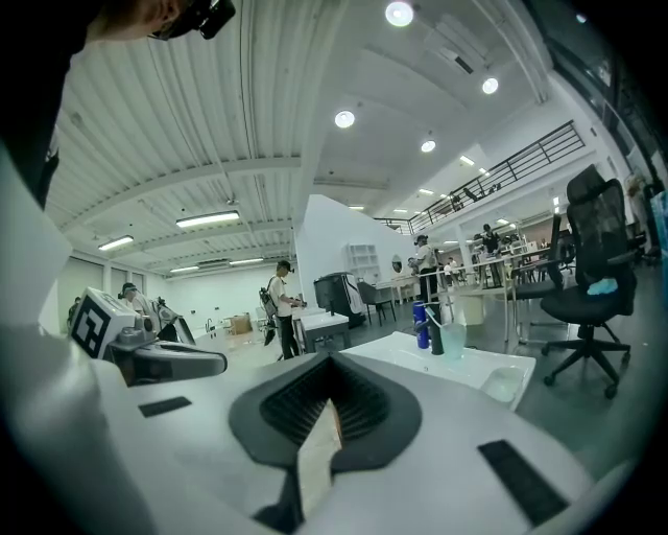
Operator: Determine the distance from the surface at [293, 166] to the surface at [394, 182]. Give it in metres. Digits only.
Robot: 6.40
Operator: Need depth of the bottle at [419, 326] from the camera. Give it in metres. Digits only. If something is missing from the image, reply 'unknown'.
Robot: 0.44
Operator: Along the viewing direction, how far away is the surface at [205, 266] (metres)? Digits only.
Robot: 4.14
